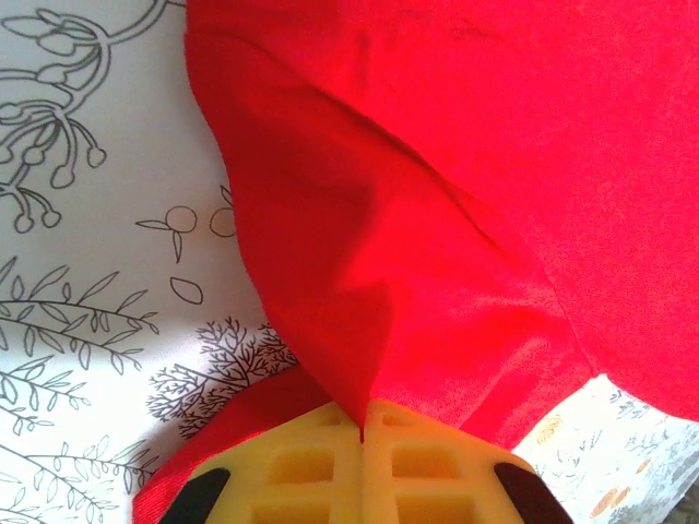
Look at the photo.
Operator: What's the range from the camera to the spot at pixel (230, 86)? I need it in metres.
Robot: approximately 0.078 meters
Operator: What's the depth of the spot at pixel (252, 409) in this frame? I need it in metres.
Robot: approximately 0.110 meters
Operator: Depth reading at the spot at pixel (405, 211)? I need it in metres.
Robot: approximately 0.108 meters
Operator: the camera and the spot at pixel (578, 383) less than 0.24 meters apart? Yes or no?
Robot: yes
Operator: Range to the spot at pixel (545, 215)? I need it in metres.
Robot: approximately 0.145 meters
Operator: What's the range from the camera to the spot at pixel (507, 367)? I need it in metres.
Robot: approximately 0.155 meters
Operator: What's the depth of the spot at pixel (401, 261) in this frame? I need it in metres.
Robot: approximately 0.113 meters
Operator: distance the spot at pixel (507, 367) and the spot at pixel (405, 211)
I need it in metres.
Robot: approximately 0.082 meters
